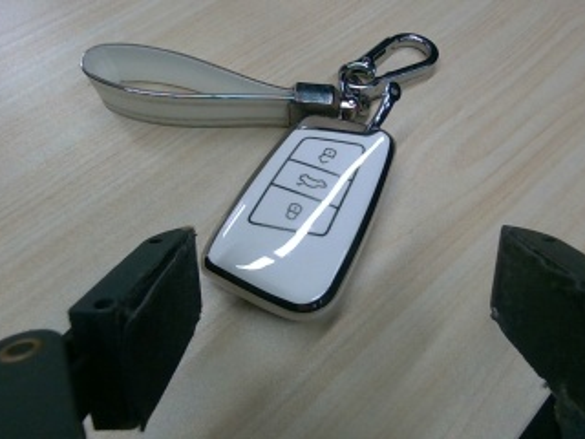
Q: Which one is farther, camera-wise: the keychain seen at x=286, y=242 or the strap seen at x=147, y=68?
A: the strap
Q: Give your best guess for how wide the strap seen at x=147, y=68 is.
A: 22 millimetres
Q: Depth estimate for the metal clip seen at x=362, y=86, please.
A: 146 millimetres
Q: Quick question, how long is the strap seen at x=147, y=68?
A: 77 millimetres
